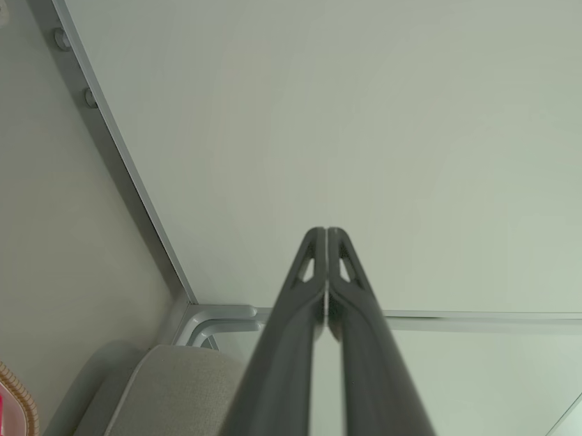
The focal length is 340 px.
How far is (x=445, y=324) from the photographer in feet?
2.656

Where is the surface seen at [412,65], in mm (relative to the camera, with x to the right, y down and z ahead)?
(179, -226, 483)

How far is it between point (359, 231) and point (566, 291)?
1.575 ft

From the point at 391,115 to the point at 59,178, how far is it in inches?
22.63

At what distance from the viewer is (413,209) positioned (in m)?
0.633

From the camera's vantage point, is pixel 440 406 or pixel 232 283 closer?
pixel 232 283

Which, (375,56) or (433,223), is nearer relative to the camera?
(375,56)

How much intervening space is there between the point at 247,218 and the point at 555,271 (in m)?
0.651

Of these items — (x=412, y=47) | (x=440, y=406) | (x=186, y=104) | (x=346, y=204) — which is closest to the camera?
(x=412, y=47)

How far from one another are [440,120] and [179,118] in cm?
44.0

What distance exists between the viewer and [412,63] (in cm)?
48.2

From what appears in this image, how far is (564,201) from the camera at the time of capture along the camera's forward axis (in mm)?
557

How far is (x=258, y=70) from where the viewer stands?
531mm

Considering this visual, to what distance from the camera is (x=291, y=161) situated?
0.619 m

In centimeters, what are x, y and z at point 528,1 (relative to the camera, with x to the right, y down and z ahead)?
(30.8, -28.3, 40.4)

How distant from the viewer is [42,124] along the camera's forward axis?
0.573 metres

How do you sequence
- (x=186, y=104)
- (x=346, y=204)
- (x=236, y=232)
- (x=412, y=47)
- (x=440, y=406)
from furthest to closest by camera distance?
1. (x=440, y=406)
2. (x=236, y=232)
3. (x=346, y=204)
4. (x=186, y=104)
5. (x=412, y=47)

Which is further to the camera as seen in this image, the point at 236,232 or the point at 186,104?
the point at 236,232

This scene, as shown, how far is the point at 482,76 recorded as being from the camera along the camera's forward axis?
1.543 feet

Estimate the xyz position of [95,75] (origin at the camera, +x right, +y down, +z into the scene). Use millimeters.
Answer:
(-327, -239, 579)

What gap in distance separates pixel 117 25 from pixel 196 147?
21.7cm

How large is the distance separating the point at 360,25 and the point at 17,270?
24.57 inches

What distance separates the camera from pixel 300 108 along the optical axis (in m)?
0.557
